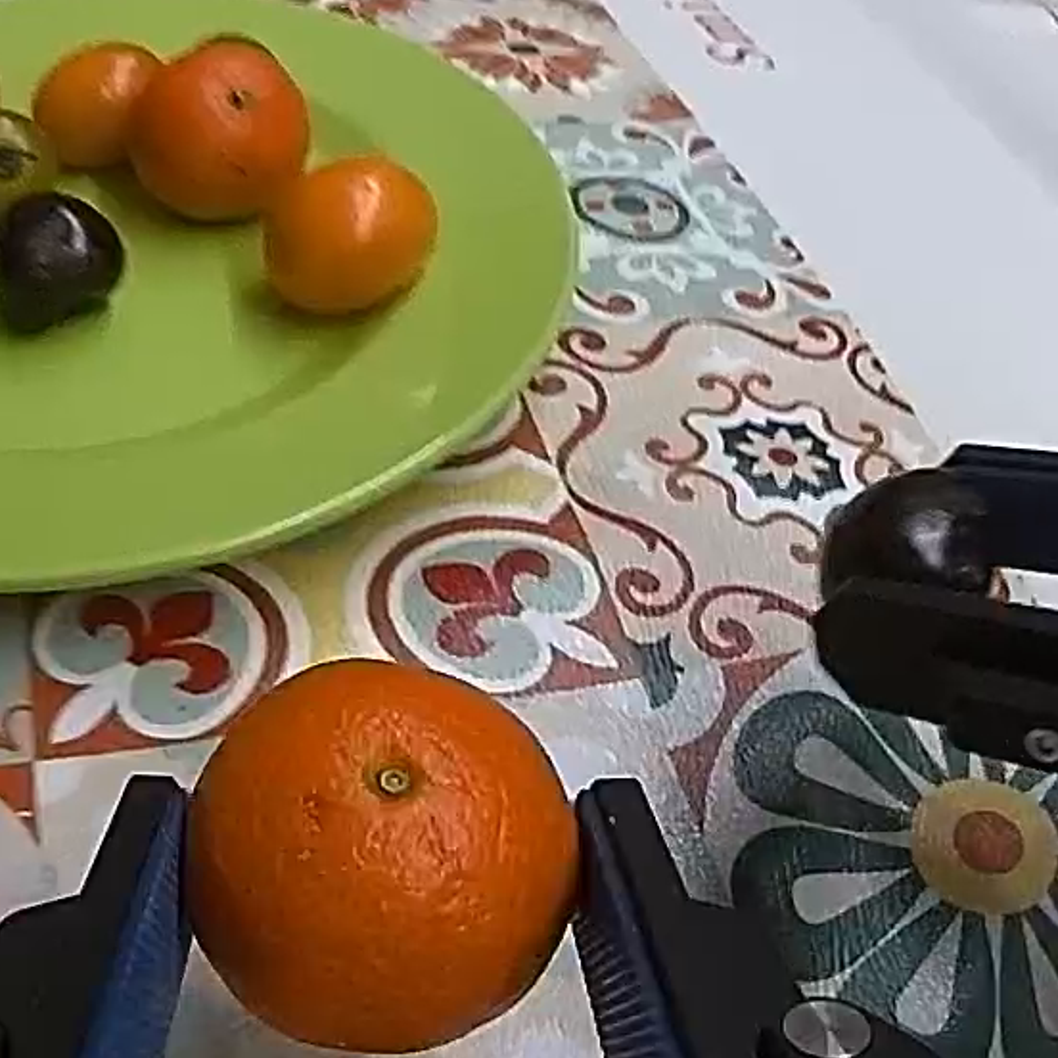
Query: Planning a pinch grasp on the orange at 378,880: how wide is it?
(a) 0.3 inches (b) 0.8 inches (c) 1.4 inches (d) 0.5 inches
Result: c
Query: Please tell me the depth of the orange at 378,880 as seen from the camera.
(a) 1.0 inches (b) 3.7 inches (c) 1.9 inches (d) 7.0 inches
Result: b
